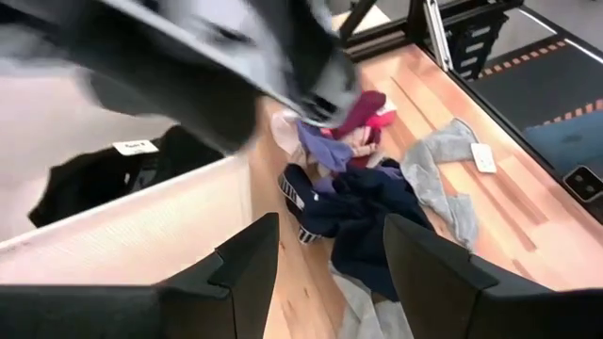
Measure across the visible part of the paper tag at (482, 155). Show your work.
Physical size ≈ 5.0 cm
Opposite edges: (479, 143), (487, 172)
Size in pixels = √((487 − 479)² + (172 − 143)²) = 30 px
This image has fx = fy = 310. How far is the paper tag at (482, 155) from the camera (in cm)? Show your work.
Depth = focal length × physical size / size in pixels = 310 × 5.0 / 30 = 51.7 cm
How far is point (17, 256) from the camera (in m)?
0.242
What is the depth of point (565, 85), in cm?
162.2
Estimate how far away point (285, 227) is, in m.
0.472
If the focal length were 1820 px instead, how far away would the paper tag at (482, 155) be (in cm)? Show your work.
Depth = focal length × physical size / size in pixels = 1820 × 5.0 / 30 = 303.3 cm
